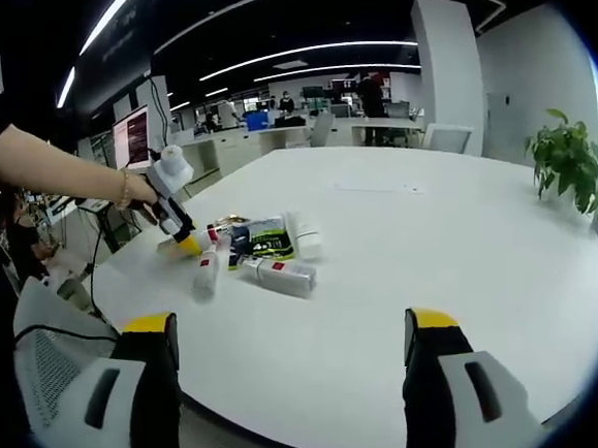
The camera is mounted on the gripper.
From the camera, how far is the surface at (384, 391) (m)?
About 0.158 m.
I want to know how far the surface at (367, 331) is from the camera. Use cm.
Depth: 22.9 cm.
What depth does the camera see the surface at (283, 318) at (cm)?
26.4 cm.
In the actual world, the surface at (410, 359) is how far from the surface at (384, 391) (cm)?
Roughly 14.4 cm in a straight line.
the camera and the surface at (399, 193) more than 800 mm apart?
no
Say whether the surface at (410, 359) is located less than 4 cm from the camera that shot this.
no
